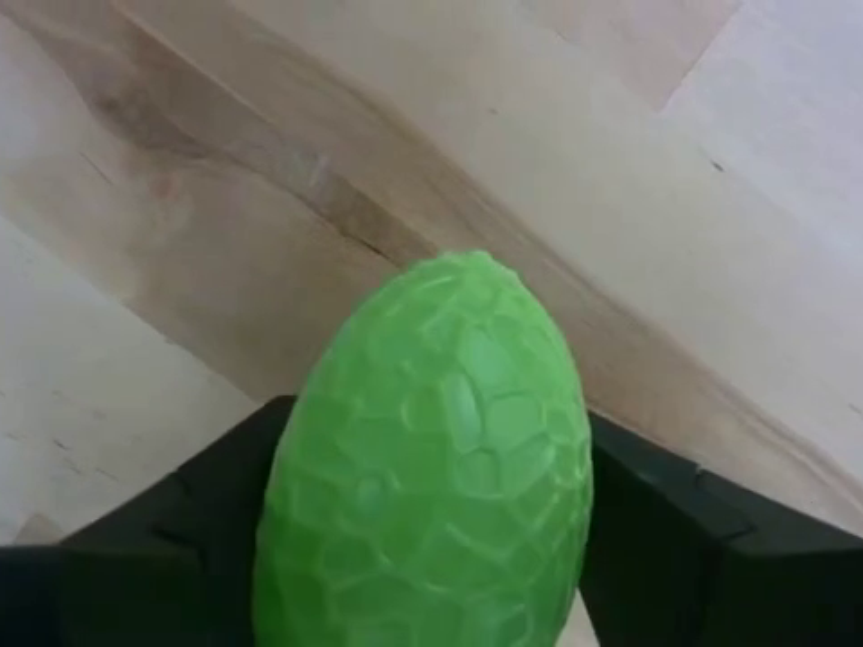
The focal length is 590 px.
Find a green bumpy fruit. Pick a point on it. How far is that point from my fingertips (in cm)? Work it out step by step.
Where the fingertips would meet: pixel (435, 423), depth ≈ 10.9 cm
Green bumpy fruit: pixel (428, 500), depth ≈ 6.6 cm
Forward = object depth - fingertip depth = 6.6 - 10.9 = -4.3 cm
Right of the fingertips ≈ -0.5 cm
Down from the fingertips ≈ 0.1 cm
Distance = sqrt(forward^2 + right^2 + down^2) = sqrt((-4.3)^2 + (-0.5)^2 + 0.1^2) = 4.3 cm
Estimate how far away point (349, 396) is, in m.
0.07
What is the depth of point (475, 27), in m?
0.11
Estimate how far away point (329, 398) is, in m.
0.07
